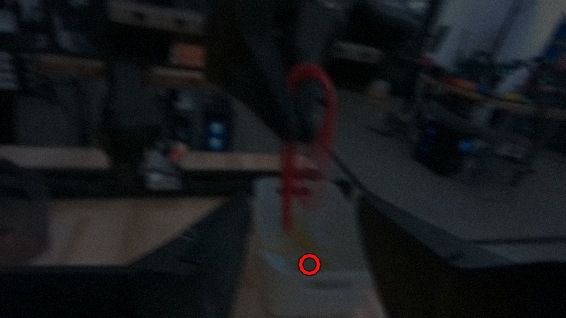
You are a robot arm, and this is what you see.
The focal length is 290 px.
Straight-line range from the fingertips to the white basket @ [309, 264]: 34.0 centimeters.
